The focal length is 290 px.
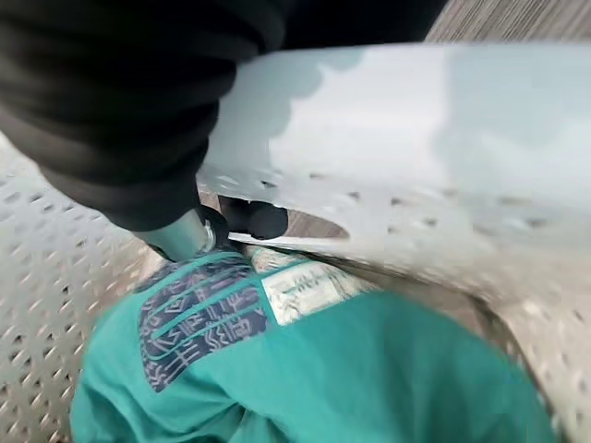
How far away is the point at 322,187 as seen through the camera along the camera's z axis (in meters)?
0.066

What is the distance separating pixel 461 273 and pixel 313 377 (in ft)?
0.206

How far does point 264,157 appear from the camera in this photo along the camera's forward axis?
6.3 centimetres

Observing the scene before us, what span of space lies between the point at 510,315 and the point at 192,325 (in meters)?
0.136

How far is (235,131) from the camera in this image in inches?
2.45

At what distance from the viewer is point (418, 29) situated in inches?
3.01

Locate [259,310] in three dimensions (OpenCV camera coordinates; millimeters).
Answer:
(-9, 29, 113)

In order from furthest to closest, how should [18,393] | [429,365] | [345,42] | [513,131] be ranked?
[18,393] > [429,365] > [345,42] > [513,131]

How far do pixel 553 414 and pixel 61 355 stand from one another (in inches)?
9.69

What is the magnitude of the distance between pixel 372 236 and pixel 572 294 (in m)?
0.062

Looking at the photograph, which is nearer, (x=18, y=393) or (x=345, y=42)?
(x=345, y=42)

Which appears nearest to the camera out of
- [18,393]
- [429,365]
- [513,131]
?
[513,131]

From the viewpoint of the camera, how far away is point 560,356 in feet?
0.341

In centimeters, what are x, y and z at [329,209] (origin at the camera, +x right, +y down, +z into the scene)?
(1.3, -0.7, 7.9)

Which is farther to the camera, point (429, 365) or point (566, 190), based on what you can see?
point (429, 365)

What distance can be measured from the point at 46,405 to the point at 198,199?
0.190 metres

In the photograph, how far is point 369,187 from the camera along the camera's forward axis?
0.059 m

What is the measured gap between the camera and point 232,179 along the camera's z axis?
78 mm

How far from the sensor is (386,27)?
72mm

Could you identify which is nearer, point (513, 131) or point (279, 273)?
point (513, 131)

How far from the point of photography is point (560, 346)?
10.5cm

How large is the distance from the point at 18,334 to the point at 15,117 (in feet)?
0.605

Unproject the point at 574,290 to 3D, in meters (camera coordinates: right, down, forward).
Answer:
(0.085, 0.016, 0.083)
